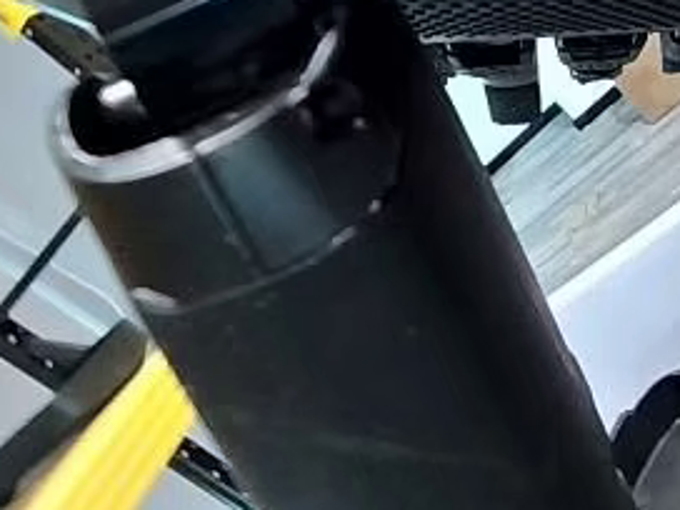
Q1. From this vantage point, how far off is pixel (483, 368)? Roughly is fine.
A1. 0.07 m from the camera.

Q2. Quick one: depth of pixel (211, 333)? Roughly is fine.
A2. 0.07 m.

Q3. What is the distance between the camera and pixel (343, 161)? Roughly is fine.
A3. Around 0.06 m.

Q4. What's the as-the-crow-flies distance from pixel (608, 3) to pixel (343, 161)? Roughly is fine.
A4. Close to 0.03 m.

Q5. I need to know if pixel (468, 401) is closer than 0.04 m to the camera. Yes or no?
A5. No.

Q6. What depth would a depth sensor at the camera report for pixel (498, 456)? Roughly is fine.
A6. Depth: 0.07 m.

